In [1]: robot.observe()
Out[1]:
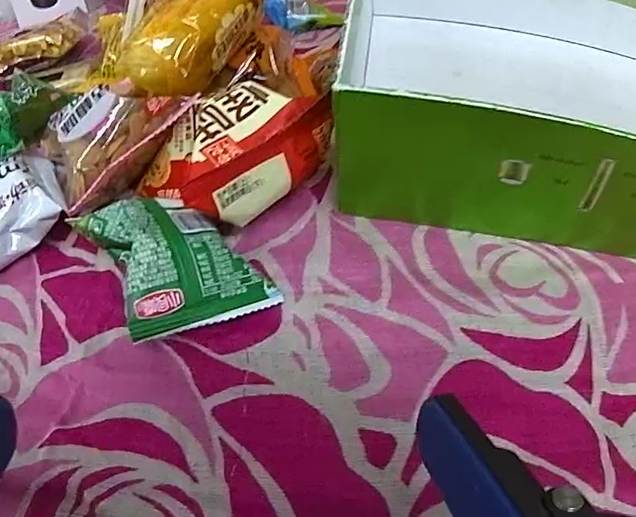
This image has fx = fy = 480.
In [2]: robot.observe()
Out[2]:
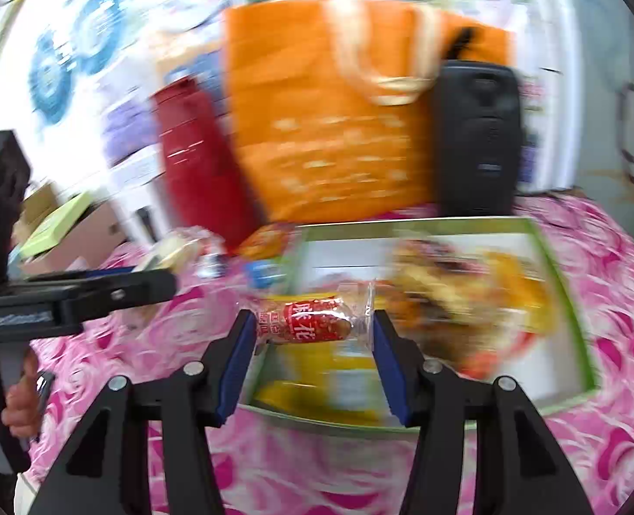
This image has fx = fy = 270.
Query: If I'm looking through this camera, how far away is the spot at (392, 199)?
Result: Its depth is about 0.39 m.
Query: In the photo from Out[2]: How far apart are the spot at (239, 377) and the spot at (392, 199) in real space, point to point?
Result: approx 0.36 m
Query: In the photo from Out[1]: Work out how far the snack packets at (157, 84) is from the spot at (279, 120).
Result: I'd say 0.06 m.
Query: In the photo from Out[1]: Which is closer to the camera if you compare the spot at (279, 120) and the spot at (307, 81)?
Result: The spot at (279, 120) is closest.
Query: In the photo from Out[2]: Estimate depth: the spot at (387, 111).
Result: Maybe 0.31 m.
